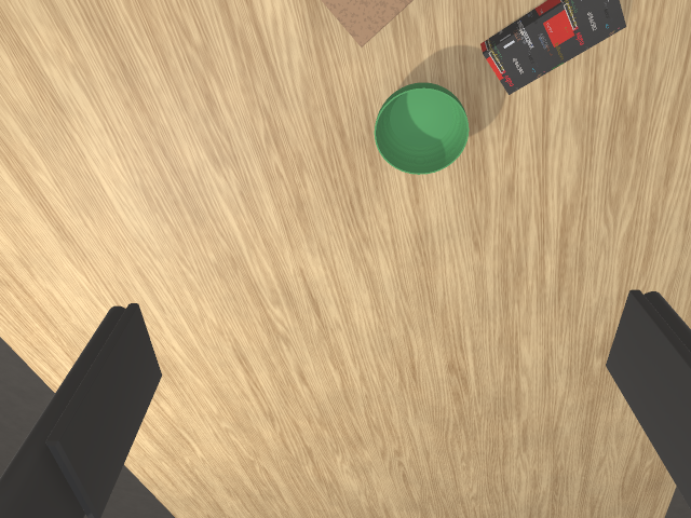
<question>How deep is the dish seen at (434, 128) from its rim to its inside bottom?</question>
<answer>Around 2.9 centimeters</answer>
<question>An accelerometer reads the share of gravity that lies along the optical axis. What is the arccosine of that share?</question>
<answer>Around 41 deg</answer>
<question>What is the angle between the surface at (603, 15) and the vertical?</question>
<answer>Around 65 deg</answer>
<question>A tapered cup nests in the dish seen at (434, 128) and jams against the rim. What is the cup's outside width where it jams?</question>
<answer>Around 7.2 centimeters</answer>
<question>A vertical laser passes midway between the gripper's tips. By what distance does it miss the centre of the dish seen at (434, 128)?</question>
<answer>Around 10.4 centimeters</answer>
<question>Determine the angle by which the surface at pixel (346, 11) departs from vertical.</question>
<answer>Around 90 deg</answer>
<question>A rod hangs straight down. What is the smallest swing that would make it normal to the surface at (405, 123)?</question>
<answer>Around 0 deg</answer>
